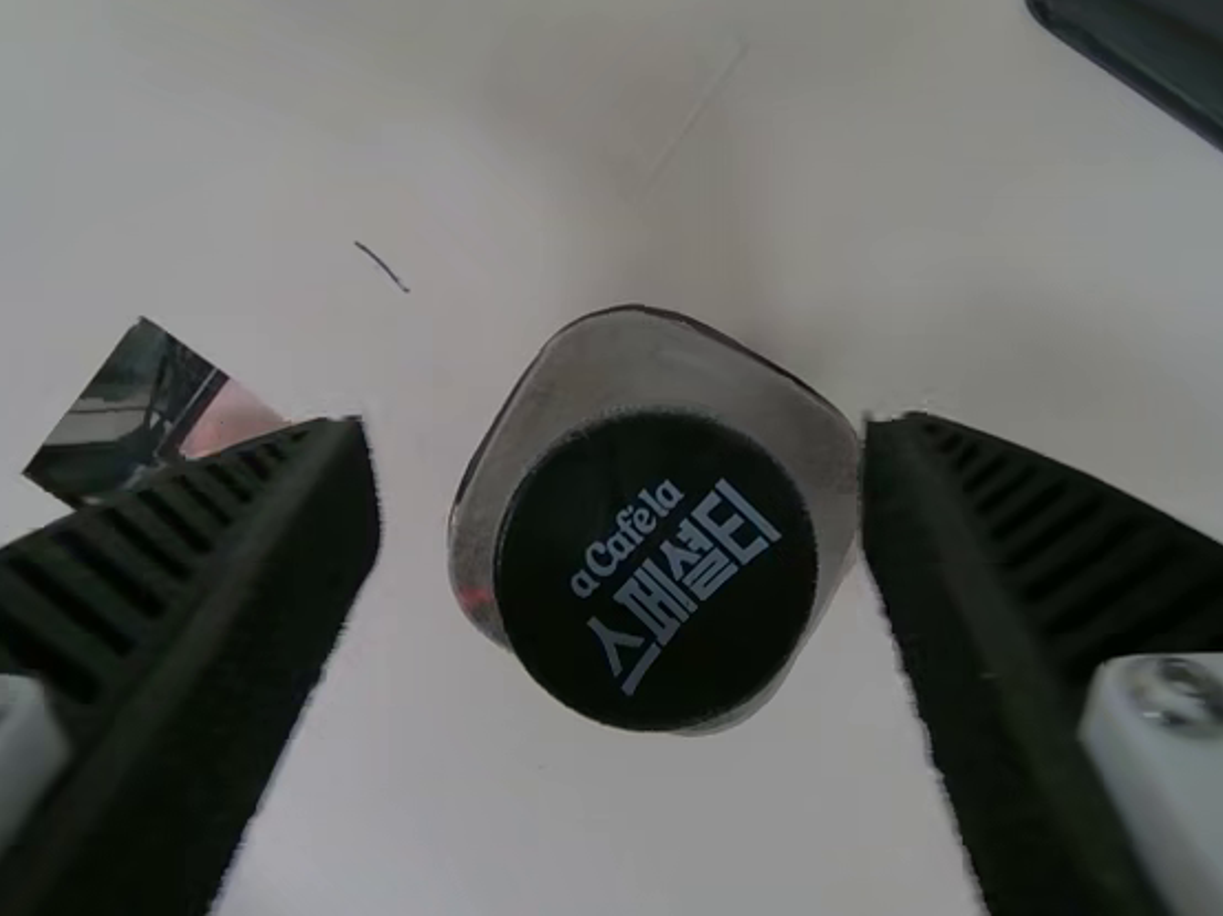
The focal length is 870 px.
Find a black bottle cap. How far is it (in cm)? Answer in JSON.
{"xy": [658, 550], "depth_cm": 10.2}
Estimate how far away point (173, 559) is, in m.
0.08
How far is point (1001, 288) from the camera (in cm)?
27.1
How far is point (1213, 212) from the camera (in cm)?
27.4
